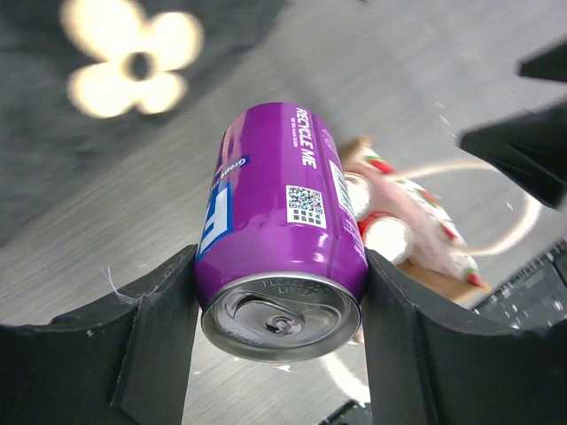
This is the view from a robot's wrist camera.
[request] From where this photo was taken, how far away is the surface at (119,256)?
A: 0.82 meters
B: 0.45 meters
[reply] B: 0.45 meters
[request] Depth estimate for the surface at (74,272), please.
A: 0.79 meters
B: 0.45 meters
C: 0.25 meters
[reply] B: 0.45 meters
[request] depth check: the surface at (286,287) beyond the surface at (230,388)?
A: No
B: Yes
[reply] A: No
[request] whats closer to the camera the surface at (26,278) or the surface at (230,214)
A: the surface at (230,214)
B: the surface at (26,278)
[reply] A: the surface at (230,214)
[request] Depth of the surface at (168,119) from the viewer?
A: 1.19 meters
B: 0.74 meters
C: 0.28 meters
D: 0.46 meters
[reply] D: 0.46 meters
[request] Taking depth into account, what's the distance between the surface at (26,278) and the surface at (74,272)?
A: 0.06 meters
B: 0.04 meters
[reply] A: 0.06 meters
